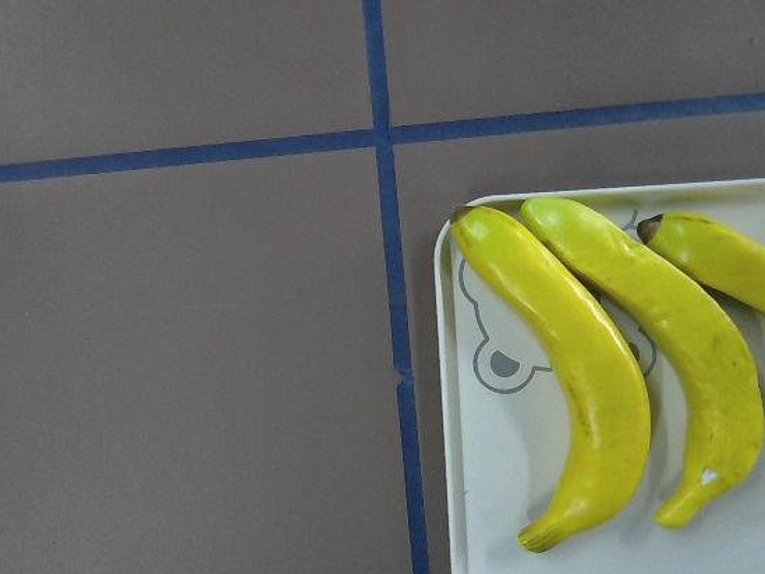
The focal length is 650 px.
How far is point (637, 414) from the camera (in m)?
0.34
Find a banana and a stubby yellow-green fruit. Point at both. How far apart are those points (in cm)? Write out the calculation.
Banana: at (594, 362), depth ≈ 33.6 cm
Stubby yellow-green fruit: at (711, 251), depth ≈ 33.3 cm
Gap across the image ≈ 8.3 cm
Depth gap = 33.6 − 33.3 = 0.3 cm
Straight-line distance = √(gap across the image² + depth gap²) = √(8.3² + 0.3²) = 8.3 cm
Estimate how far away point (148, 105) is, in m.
0.36
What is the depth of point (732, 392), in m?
0.34
